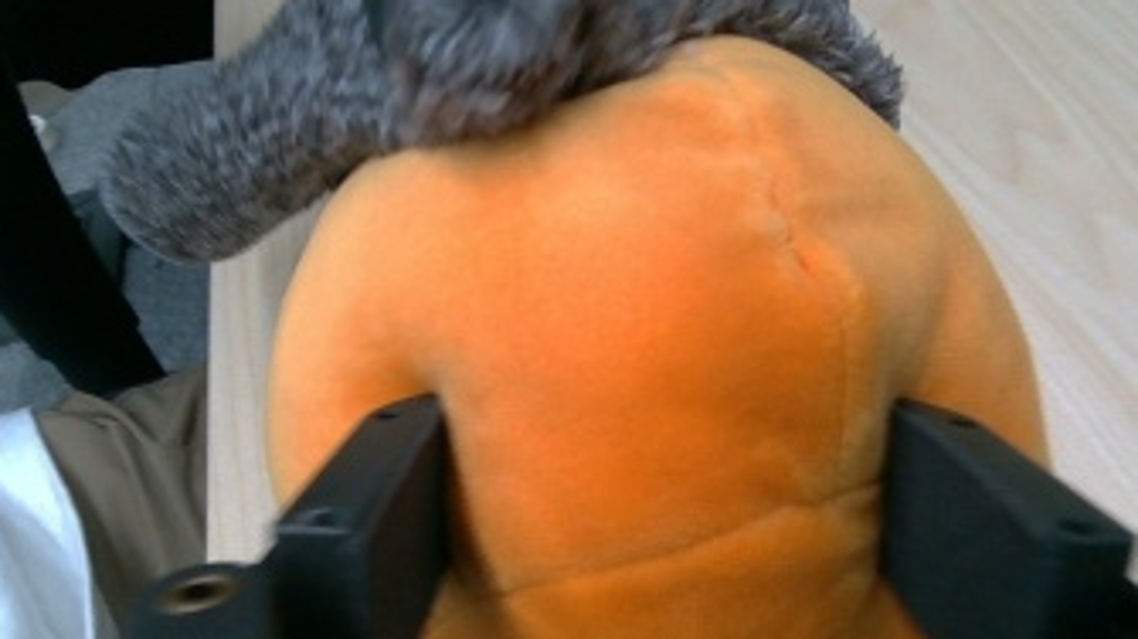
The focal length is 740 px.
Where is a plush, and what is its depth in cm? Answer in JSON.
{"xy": [664, 263], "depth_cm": 9.2}
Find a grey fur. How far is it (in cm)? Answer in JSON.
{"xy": [314, 103], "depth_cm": 11.9}
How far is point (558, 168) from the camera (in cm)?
9.7
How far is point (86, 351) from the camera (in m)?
0.435
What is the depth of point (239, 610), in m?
0.060
